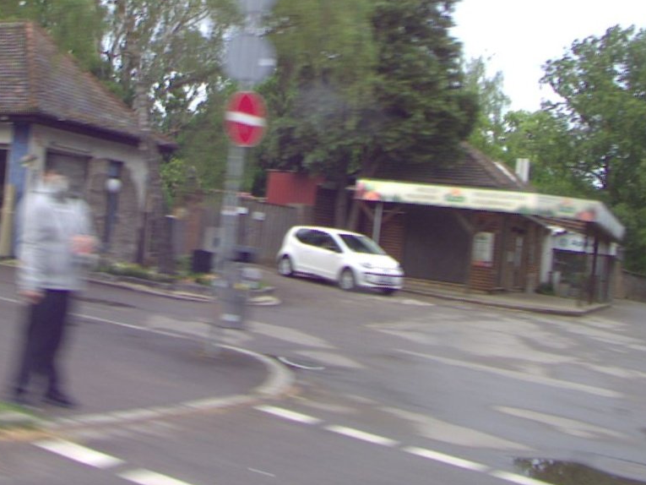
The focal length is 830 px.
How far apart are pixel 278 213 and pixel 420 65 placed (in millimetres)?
6012

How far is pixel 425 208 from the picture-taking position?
27.9 meters

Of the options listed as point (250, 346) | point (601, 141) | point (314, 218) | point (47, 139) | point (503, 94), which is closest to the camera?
point (250, 346)

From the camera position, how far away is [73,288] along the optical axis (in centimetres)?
583

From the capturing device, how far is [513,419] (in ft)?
28.7

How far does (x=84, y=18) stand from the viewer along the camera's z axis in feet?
45.0

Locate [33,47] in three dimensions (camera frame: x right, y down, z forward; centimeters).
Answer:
(-721, -468, 1984)

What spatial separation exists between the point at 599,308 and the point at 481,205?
6.95m

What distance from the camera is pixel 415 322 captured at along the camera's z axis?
16846mm

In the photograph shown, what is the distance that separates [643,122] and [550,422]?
5063cm

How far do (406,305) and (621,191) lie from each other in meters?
44.9

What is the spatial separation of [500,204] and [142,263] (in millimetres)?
10799

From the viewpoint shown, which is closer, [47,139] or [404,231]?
[47,139]

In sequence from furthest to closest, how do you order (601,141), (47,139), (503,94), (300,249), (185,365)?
(503,94), (601,141), (300,249), (47,139), (185,365)

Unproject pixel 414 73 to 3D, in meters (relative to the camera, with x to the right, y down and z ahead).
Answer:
(2.59, -4.79, 25.19)

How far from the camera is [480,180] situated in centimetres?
2712

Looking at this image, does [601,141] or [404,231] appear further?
[601,141]

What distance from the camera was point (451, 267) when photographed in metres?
27.5

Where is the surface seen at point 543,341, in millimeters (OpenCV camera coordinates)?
(3968, 1755, 16488)

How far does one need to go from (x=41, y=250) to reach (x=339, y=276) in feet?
53.9

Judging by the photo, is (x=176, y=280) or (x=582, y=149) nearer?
(x=176, y=280)

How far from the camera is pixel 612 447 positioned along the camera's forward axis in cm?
827

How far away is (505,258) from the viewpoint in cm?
2960
